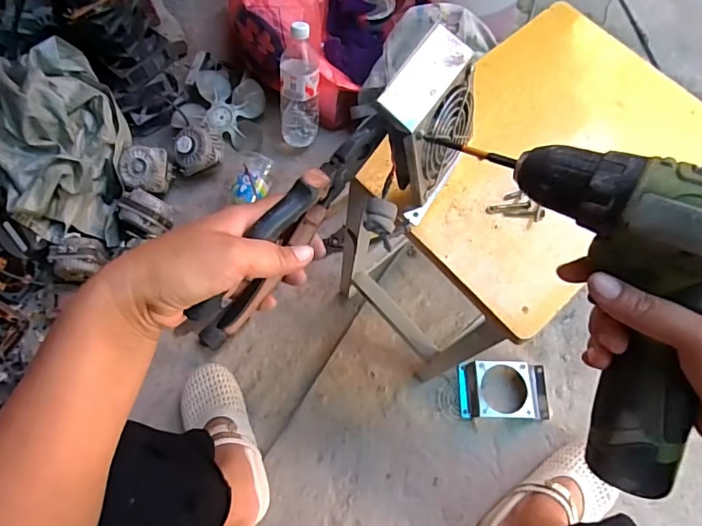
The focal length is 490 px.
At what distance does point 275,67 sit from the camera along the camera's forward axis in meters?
0.895

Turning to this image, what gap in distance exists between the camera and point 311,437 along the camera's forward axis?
2.643ft

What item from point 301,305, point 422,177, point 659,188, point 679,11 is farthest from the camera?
point 679,11

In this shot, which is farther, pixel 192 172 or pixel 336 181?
pixel 192 172

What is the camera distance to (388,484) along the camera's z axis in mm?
789

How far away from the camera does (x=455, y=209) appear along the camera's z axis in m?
0.456

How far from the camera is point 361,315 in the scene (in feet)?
2.846

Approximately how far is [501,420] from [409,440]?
0.517 ft

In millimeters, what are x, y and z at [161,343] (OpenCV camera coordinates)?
(-336, 142, 854)

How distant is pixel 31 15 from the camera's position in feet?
2.946

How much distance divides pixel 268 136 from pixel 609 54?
0.622 meters

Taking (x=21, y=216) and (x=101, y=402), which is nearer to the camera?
(x=101, y=402)

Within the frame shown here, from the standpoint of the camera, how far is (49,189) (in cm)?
75.0

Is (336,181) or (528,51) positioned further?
(528,51)

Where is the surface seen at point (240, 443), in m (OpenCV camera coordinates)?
(-0.169, 0.273, 0.739)

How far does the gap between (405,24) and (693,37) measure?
0.692 metres

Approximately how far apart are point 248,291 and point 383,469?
553 millimetres

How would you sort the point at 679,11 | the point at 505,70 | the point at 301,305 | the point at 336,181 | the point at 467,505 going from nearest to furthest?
the point at 336,181 < the point at 505,70 < the point at 467,505 < the point at 301,305 < the point at 679,11

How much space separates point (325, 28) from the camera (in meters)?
0.952

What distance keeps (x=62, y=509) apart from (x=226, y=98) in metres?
0.839

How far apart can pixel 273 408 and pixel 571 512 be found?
0.471 m

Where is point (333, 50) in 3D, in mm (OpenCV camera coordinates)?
(-35, -419, 948)

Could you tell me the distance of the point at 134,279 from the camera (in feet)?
0.893
